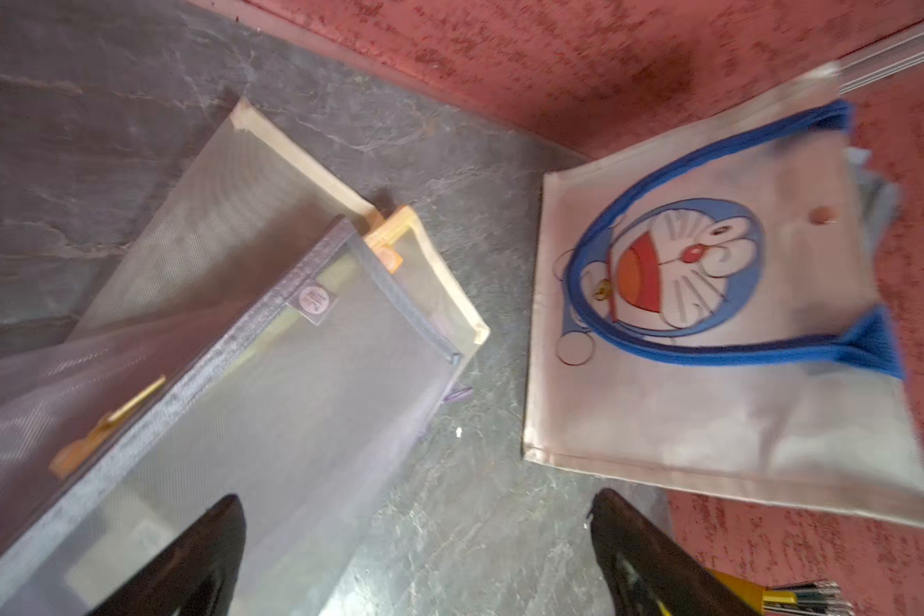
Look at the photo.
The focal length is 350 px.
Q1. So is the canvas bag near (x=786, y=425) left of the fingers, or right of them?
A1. right

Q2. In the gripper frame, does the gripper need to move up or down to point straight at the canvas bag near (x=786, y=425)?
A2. down

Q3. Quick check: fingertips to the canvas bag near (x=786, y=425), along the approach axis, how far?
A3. roughly 102 millimeters

